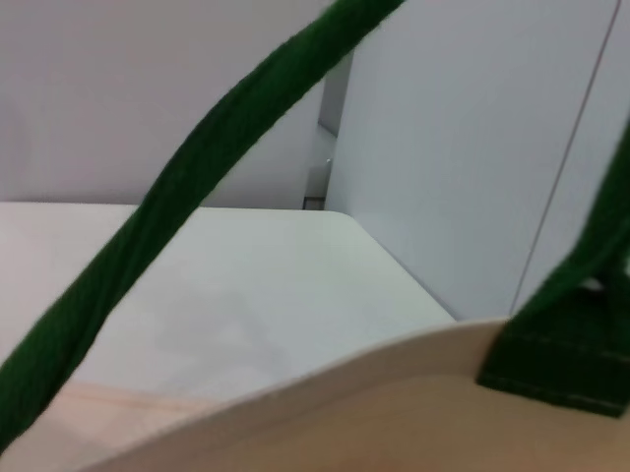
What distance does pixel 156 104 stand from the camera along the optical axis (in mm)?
758

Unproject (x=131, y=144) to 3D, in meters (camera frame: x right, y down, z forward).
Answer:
(-0.243, -0.120, 0.766)

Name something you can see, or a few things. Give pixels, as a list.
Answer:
- green handle (163, 212)

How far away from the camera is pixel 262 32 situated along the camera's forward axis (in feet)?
2.543

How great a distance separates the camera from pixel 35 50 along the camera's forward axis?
0.678 meters

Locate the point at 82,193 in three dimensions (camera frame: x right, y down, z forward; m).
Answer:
(-0.305, -0.056, 0.765)

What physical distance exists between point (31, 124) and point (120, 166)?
112 mm

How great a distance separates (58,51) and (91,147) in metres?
0.118

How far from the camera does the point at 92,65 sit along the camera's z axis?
0.709 metres

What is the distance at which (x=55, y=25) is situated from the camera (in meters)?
0.675

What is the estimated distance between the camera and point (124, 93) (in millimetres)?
737

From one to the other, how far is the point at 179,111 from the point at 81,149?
0.426 ft

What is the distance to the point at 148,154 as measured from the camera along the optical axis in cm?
78.0

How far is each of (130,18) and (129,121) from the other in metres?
0.123

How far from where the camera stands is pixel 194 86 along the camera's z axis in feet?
2.520
